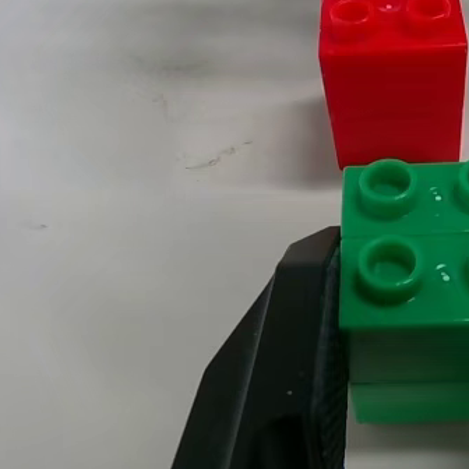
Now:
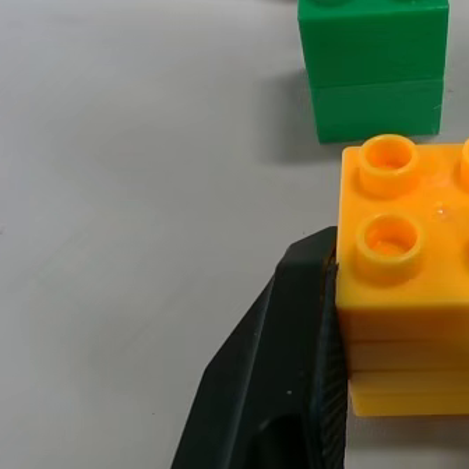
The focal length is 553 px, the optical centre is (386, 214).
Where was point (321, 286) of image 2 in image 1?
on the gripper
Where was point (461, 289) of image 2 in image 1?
moved
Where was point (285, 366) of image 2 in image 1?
on the gripper
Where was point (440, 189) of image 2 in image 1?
moved
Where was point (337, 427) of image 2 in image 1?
on the gripper
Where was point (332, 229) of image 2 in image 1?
on the gripper
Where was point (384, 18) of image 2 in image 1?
moved
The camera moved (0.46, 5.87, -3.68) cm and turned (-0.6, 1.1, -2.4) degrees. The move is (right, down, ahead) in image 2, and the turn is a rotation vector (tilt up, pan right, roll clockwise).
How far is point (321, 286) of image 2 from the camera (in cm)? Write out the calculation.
Match in image 1: it moves with the camera, so can't triangulate
Estimated depth ≈ 7.3 cm
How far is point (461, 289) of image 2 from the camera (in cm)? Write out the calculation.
Match in image 1: it moved, so can't triangulate
Estimated depth ≈ 7.3 cm
